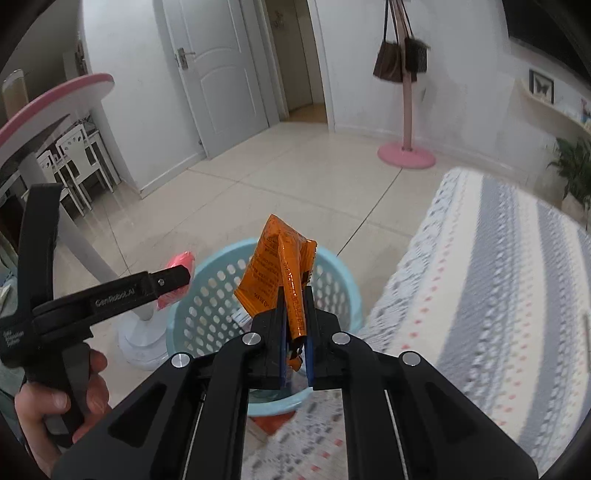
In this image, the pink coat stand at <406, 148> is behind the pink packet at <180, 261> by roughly 100.3cm.
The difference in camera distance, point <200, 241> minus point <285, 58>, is -120.0cm.
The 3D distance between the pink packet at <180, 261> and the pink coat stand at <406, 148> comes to 138.9cm.
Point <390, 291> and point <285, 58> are 301.7cm apart.
